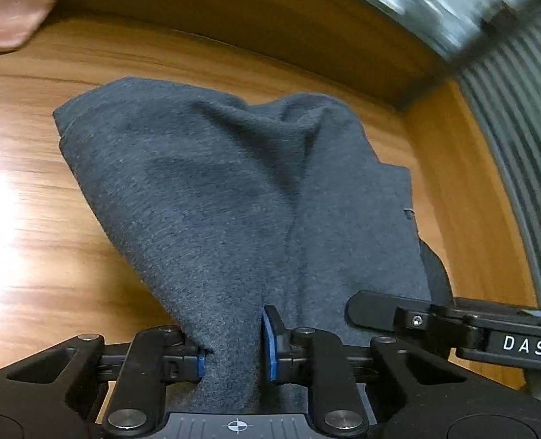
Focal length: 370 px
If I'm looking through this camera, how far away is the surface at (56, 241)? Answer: 19.9 centimeters
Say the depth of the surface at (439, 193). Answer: 51.0 centimeters
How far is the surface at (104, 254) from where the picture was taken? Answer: 21.5 centimeters
